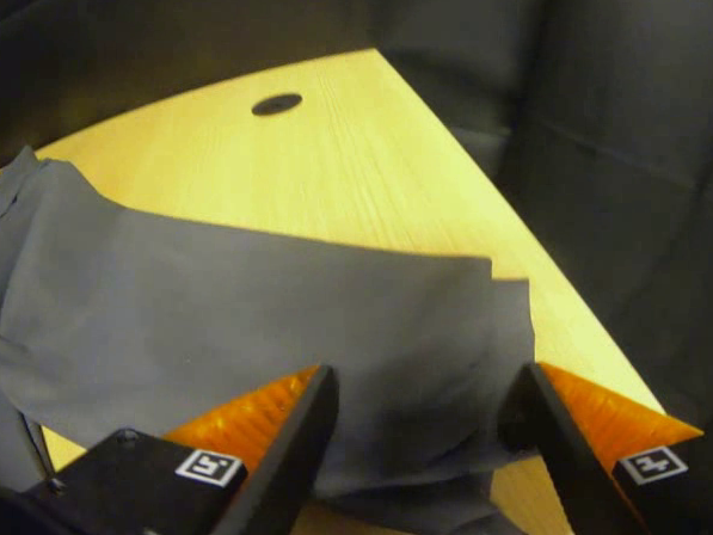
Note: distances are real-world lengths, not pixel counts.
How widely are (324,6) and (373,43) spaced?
0.094 m

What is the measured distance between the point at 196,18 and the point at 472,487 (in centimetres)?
51.3

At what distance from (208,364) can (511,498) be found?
0.146m

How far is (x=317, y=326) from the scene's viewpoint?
177mm

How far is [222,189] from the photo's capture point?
0.270 m

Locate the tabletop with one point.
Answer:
(326,154)

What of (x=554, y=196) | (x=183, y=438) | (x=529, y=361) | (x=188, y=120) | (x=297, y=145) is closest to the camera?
(x=183, y=438)

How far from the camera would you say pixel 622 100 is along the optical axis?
0.904ft

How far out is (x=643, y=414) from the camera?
80 mm

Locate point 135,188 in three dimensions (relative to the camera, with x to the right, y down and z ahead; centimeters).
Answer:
(-20.1, -7.0, 29.7)

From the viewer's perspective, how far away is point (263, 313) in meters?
0.187

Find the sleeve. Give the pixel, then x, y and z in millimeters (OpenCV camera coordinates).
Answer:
(277,311), at (-39, 25, 187)

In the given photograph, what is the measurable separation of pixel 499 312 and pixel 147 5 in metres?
0.478

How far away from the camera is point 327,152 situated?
11.02 inches

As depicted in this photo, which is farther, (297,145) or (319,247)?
(297,145)

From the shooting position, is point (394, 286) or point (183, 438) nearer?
point (183, 438)

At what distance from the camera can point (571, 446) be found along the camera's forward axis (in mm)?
79

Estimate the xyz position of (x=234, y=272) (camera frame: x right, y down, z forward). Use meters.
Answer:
(-0.068, 0.005, 0.207)

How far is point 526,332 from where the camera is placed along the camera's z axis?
0.517 ft
